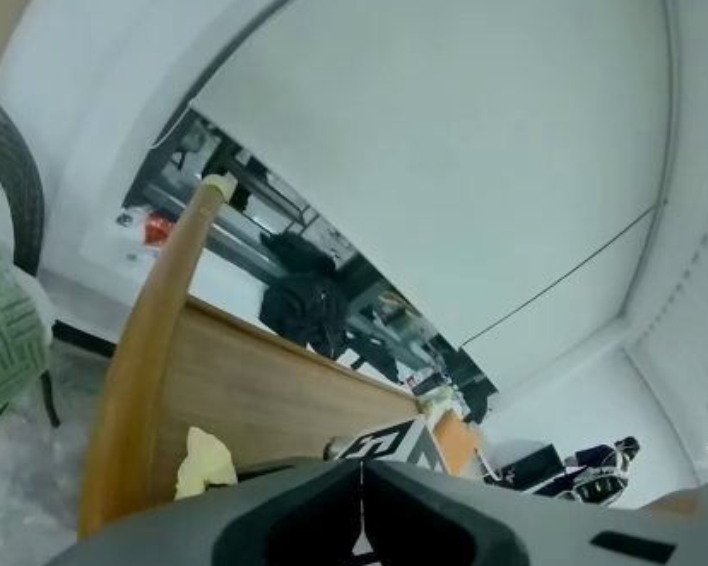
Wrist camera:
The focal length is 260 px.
closer one (pixel (395, 356), pixel (221, 253)) ... pixel (221, 253)
pixel (433, 182) to pixel (221, 253) dist ... 0.756 m
pixel (430, 123) distance from lens ... 0.704 m
pixel (187, 245) / pixel (580, 243) distance ... 1.750 m
farther of pixel (433, 182) and pixel (580, 243) ... pixel (580, 243)
pixel (187, 245) range from camera ... 0.164 m
depth of pixel (573, 375) ... 2.383 m
